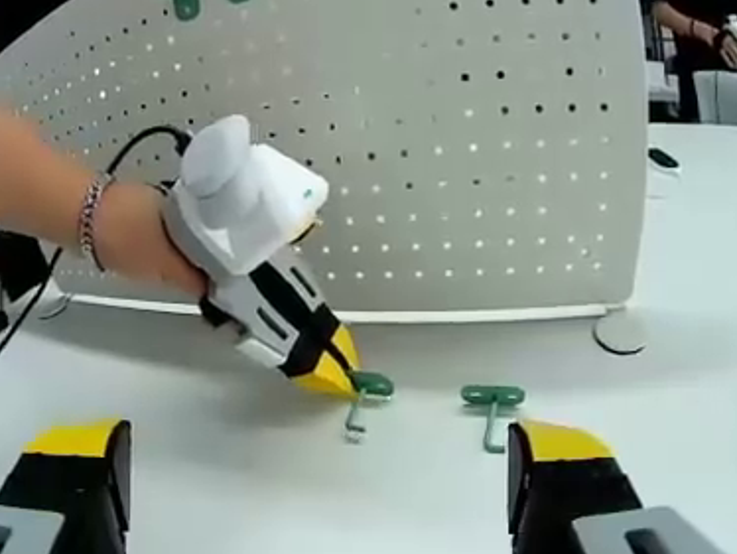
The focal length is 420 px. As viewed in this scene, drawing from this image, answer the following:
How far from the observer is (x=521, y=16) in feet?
0.76

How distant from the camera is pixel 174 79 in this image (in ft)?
0.99

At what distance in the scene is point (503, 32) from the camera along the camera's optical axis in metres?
0.24

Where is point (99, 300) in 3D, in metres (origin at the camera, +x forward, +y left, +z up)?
(0.497, 0.373, -0.042)

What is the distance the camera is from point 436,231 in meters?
0.33

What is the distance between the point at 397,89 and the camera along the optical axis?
0.28 meters

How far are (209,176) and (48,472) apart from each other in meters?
0.15

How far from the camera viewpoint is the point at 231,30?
0.896 feet

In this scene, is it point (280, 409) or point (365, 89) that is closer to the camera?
point (365, 89)

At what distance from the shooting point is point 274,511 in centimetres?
22.2

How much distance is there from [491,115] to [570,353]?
193 mm

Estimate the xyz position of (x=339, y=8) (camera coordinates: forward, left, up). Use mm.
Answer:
(252, 15, 190)

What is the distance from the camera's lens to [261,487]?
0.784 ft

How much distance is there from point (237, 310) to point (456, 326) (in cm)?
20.2

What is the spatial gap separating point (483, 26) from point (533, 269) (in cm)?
19.3

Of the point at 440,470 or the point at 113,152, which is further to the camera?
the point at 113,152

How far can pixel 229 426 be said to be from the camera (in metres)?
0.29

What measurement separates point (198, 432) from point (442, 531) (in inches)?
7.54

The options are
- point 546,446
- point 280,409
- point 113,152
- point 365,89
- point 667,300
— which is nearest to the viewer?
point 546,446

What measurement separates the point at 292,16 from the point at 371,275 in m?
0.22

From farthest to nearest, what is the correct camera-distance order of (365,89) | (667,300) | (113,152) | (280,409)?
(113,152) > (667,300) > (280,409) > (365,89)

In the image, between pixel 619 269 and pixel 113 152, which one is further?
pixel 113 152

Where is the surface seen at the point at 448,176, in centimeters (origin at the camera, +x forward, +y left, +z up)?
(30.4, -6.1, 7.4)
